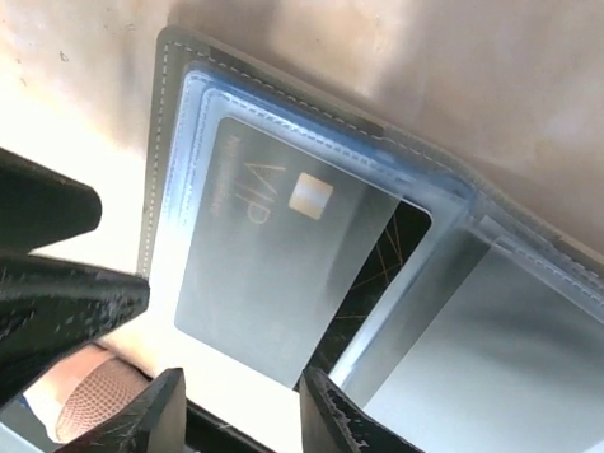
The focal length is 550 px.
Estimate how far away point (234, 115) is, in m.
0.127
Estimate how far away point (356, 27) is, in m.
0.114
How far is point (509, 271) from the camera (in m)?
0.127
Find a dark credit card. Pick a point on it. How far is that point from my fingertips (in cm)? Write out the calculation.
Where the fingertips would meet: pixel (242, 377), depth ~ 14.9 cm
Dark credit card: pixel (307, 237), depth ~ 13.9 cm
Ahead = object depth - fingertip depth = 13.9 - 14.9 = -1.0 cm
Right of the fingertips ~ 1.7 cm
Down from the fingertips ~ -3.7 cm
Total distance = sqrt(ahead**2 + right**2 + down**2) = sqrt((-1.0)**2 + 1.7**2 + (-3.7)**2) = 4.2 cm
